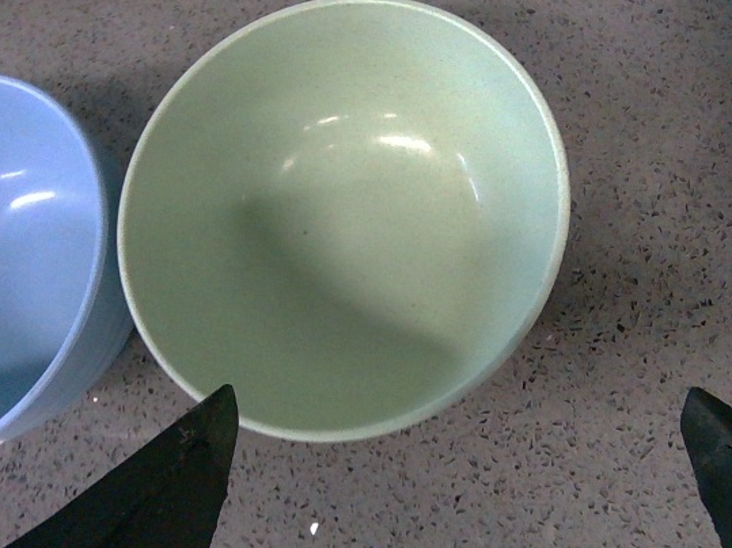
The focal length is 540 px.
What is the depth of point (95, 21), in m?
0.249
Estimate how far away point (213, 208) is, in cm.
18.9
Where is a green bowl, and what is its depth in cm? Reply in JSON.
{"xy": [342, 221], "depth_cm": 20.8}
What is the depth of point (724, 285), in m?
0.182
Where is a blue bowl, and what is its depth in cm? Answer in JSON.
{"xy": [50, 323], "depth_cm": 22.4}
